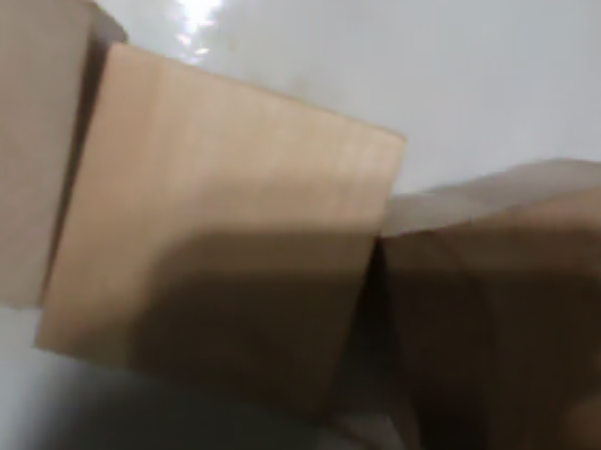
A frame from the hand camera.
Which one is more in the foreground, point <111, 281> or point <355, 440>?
point <111, 281>
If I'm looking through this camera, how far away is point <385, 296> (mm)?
187 mm
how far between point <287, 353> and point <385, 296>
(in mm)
22 mm
